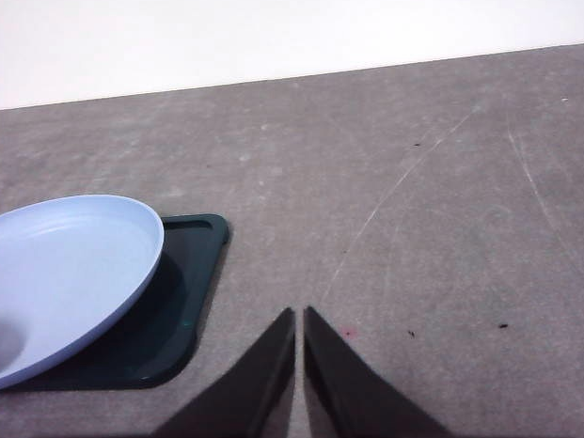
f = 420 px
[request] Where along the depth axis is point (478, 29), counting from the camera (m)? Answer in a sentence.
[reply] Point (478, 29) sits about 0.630 m away.
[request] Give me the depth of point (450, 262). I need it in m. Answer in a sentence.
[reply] That's 0.296 m.
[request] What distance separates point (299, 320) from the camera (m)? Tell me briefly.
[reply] Estimated at 0.260 m.
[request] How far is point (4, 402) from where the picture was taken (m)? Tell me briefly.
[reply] Estimated at 0.246 m.
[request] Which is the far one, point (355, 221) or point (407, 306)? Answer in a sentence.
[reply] The more distant is point (355, 221).
